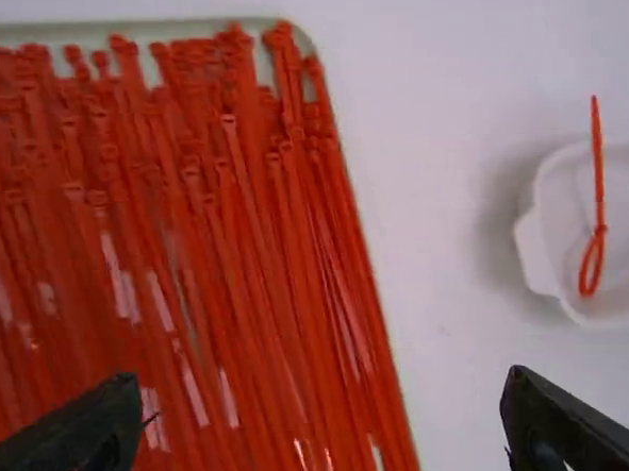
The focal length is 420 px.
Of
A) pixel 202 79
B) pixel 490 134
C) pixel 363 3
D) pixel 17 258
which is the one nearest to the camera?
pixel 17 258

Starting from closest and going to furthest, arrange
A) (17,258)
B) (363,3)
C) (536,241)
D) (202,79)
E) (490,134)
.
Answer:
(17,258) < (202,79) < (536,241) < (363,3) < (490,134)

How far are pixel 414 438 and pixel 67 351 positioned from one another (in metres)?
0.229

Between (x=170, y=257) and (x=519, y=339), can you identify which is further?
(x=519, y=339)

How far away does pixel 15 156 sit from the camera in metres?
0.225

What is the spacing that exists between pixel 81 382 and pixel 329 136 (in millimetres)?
207

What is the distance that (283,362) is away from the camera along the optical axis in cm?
25.6

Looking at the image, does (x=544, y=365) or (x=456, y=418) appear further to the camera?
(x=544, y=365)

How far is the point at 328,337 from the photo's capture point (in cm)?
26.6

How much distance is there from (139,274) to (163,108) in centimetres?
10.1

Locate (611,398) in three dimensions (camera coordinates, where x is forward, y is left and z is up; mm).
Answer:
(353, -259, -142)

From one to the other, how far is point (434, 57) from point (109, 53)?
240mm

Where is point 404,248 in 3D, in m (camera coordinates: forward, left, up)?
(0.306, -0.067, -0.009)

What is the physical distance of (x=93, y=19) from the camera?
25.6cm

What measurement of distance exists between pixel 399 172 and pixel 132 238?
0.190m

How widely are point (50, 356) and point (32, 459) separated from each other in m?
0.192

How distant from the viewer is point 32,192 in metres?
0.225

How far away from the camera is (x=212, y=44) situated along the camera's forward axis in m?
0.270

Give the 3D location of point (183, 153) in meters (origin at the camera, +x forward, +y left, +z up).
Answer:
(0.253, 0.079, 0.050)

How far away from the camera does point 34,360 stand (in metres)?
0.217

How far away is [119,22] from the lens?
252 mm

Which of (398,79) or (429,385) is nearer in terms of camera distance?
(429,385)

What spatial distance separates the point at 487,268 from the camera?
1.074 feet
